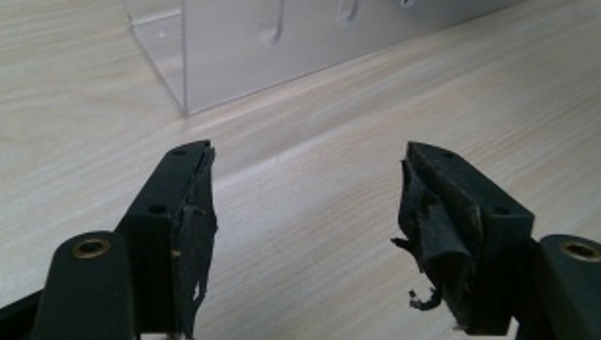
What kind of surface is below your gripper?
A pale surface with wood grain
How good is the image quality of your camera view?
The image is rather soft and low in resolution, with muted, even lighting.
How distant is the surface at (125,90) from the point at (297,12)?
8.3 cm
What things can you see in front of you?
A clear plastic holder and two black gripper fingers
